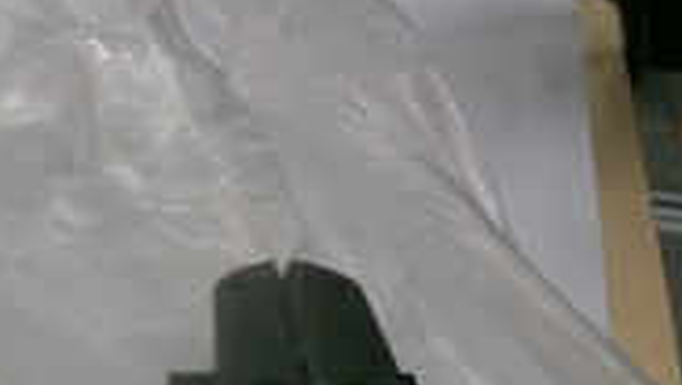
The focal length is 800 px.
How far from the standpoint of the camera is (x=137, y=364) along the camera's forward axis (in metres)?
0.199

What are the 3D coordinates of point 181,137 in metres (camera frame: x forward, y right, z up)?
(0.260, -0.053, 0.018)

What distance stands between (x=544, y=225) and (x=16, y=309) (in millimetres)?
167

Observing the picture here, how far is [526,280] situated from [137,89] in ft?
0.465

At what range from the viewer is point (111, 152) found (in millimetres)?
254

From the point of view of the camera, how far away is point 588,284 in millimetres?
254

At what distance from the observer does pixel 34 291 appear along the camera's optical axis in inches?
8.27

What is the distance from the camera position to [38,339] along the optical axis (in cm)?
20.0

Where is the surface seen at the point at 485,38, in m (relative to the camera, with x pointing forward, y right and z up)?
(0.350, 0.057, 0.062)

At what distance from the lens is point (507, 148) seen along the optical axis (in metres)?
0.298

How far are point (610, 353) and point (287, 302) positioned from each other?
0.139 m

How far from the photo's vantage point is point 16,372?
7.56 inches

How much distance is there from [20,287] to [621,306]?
0.178 metres

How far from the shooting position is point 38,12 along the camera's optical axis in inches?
12.83

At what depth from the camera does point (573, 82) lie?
33.3 centimetres

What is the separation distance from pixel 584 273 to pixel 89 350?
151 mm

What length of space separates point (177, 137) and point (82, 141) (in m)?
0.032

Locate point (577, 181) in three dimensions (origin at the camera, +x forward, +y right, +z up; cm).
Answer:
(28.9, 7.8, 0.3)
